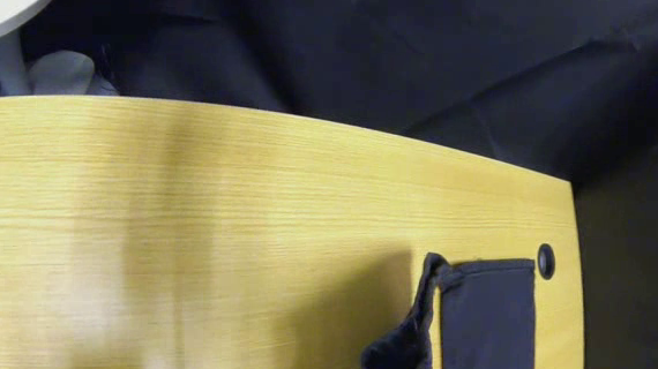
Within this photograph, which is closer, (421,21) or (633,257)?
(633,257)

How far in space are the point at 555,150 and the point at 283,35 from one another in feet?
1.859

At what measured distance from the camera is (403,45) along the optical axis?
24.01 inches

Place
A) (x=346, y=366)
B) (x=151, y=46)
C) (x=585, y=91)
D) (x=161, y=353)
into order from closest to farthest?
(x=161, y=353) < (x=346, y=366) < (x=585, y=91) < (x=151, y=46)

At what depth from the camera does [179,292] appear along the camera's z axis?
21.2 centimetres

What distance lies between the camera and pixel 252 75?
802 millimetres

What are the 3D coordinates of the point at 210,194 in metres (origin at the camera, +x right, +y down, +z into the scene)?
(-0.080, 0.004, 0.240)

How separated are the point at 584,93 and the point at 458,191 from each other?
37.4 cm

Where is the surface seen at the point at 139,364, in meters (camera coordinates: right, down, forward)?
(-0.128, 0.115, 0.184)

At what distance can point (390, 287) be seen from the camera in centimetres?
29.6

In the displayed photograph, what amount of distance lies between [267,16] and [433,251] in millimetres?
591

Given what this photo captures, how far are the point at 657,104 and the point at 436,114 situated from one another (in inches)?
16.40

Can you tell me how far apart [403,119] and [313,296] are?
0.569 meters

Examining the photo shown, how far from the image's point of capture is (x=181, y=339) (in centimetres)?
20.5

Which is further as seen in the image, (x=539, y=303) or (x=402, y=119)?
(x=402, y=119)

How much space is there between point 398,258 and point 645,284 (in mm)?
422

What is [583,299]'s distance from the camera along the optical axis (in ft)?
1.590

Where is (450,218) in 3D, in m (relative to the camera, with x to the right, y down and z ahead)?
(0.123, 0.038, 0.359)

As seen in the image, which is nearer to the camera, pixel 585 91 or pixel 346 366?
pixel 346 366

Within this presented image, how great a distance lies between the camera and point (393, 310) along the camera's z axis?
290 mm

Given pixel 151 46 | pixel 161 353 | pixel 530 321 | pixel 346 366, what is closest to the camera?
pixel 161 353

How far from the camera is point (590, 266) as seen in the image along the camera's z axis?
0.482 metres

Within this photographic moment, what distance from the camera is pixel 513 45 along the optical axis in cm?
52.7
